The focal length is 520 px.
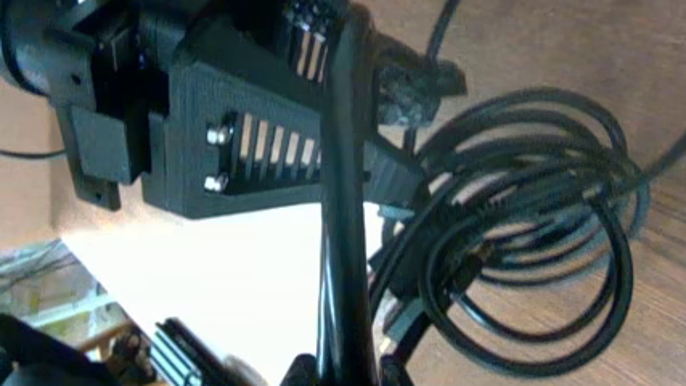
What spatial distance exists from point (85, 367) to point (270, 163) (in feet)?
6.23

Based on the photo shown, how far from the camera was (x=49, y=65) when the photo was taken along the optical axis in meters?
0.13

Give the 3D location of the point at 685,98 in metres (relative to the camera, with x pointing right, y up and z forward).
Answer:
(0.165, 0.045, 0.248)

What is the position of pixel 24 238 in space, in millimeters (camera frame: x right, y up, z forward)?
(-508, -74, 834)

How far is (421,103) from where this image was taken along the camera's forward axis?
0.19 m

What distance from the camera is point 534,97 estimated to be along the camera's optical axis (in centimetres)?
28.6

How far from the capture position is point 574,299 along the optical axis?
0.30 m

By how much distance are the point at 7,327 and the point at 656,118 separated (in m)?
1.95

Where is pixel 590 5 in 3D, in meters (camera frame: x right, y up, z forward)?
(0.129, 0.098, 0.270)

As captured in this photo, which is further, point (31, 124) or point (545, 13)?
point (31, 124)

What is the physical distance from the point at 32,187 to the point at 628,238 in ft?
2.73

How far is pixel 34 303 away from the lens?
8.623 feet

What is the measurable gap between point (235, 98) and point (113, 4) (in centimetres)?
4.0

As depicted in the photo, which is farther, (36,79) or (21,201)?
(21,201)

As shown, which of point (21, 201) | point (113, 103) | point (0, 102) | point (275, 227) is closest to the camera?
point (113, 103)

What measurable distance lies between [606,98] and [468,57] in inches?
3.36

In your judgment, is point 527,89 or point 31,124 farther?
point 31,124

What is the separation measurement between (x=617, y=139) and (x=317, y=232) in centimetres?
24.1

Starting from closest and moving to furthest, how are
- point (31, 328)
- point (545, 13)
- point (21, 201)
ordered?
point (545, 13) < point (21, 201) < point (31, 328)

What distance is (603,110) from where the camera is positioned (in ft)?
0.89

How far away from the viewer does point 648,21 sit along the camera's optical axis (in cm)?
25.4

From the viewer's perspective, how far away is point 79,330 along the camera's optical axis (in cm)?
282.7

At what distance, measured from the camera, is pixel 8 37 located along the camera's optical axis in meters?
0.16
